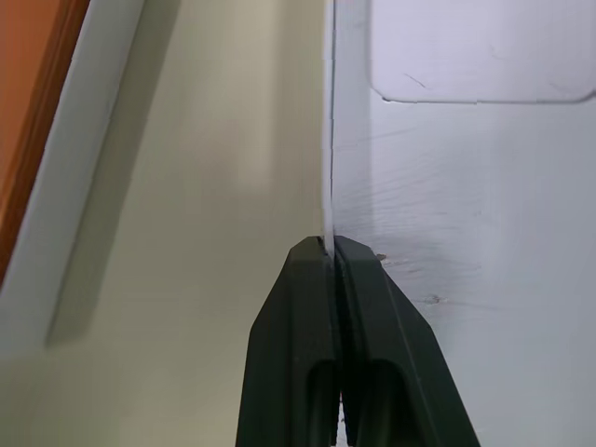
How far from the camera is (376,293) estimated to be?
0.226 ft

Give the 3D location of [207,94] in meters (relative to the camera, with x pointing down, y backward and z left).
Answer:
(-0.046, -0.131, 0.031)

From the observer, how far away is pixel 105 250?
0.123 metres

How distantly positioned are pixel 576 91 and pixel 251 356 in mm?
122

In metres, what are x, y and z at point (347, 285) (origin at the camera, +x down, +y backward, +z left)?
(0.012, -0.071, -0.010)

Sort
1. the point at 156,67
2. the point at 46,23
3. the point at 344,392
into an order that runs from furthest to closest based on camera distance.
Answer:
the point at 156,67
the point at 46,23
the point at 344,392

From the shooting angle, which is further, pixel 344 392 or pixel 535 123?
pixel 535 123

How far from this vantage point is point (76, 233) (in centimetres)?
12.3

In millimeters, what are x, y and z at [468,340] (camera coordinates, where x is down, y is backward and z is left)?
(33, -103, -49)

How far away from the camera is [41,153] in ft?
0.323

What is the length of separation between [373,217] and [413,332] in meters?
0.044

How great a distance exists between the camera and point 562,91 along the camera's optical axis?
0.111 meters

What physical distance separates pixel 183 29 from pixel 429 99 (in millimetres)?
91

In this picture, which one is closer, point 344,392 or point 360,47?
point 344,392

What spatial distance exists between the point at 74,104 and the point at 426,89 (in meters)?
0.106

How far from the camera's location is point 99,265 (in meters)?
0.122

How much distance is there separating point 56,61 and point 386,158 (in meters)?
0.094

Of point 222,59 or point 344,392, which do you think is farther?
point 222,59

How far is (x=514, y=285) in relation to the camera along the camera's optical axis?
0.104m

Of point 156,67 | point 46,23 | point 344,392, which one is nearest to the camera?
point 344,392

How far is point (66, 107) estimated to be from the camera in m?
0.104

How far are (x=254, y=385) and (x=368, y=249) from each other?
40mm

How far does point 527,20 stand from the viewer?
0.113 meters
